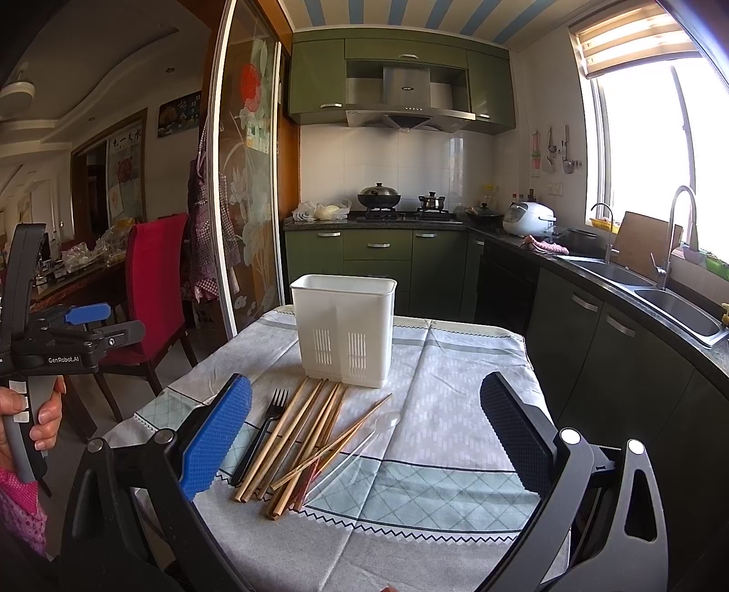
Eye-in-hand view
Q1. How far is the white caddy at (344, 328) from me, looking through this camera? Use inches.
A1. around 15.2in

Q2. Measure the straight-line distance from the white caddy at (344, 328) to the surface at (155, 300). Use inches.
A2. around 41.1in

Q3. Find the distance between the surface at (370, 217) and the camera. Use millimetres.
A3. around 1974mm

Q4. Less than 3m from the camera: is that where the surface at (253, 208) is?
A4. yes

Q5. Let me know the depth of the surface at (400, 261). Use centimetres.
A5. around 190.9cm

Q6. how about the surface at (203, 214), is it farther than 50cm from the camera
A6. yes

